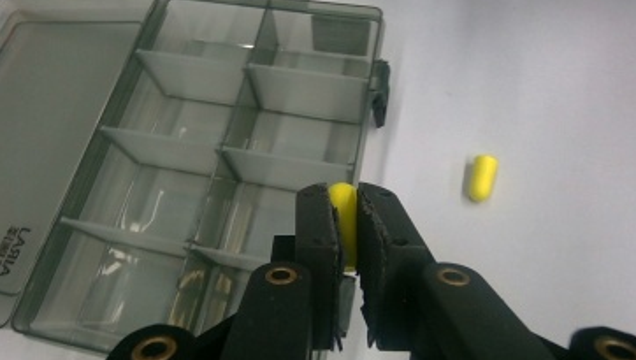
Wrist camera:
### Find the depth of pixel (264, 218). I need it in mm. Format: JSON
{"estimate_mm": 210}

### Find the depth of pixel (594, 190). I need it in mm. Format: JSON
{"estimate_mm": 213}

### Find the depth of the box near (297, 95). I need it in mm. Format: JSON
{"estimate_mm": 215}

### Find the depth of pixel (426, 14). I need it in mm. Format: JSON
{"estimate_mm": 262}

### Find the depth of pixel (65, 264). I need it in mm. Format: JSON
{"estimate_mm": 175}

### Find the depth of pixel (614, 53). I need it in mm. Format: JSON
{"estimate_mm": 247}

